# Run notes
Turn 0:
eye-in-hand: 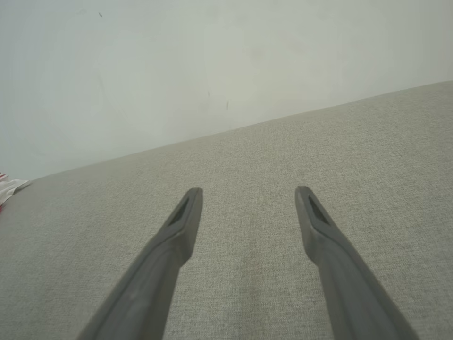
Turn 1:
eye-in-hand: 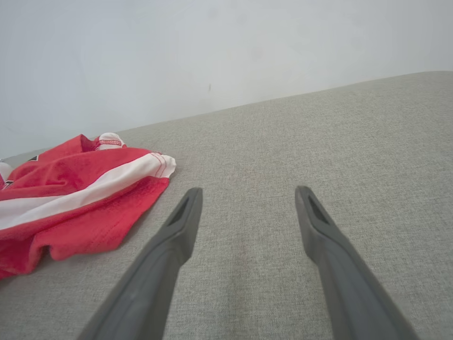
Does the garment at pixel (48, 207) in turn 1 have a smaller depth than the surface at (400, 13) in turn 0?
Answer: Yes.
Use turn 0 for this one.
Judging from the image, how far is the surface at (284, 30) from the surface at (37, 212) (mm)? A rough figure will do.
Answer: 542 millimeters.
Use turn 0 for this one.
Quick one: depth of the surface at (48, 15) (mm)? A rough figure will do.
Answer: 530 millimeters.
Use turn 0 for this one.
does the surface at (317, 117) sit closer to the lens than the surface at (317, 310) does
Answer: No.
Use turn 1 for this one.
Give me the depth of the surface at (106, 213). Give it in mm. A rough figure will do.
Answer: 219 millimeters.
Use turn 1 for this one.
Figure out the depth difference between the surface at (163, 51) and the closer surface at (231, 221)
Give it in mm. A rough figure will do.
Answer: 341 millimeters.
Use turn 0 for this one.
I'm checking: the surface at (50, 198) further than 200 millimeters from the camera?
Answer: Yes.
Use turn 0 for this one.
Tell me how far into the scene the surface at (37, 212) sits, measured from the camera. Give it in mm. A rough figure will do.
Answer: 384 millimeters.
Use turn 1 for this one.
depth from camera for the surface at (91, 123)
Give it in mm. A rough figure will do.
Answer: 655 millimeters.
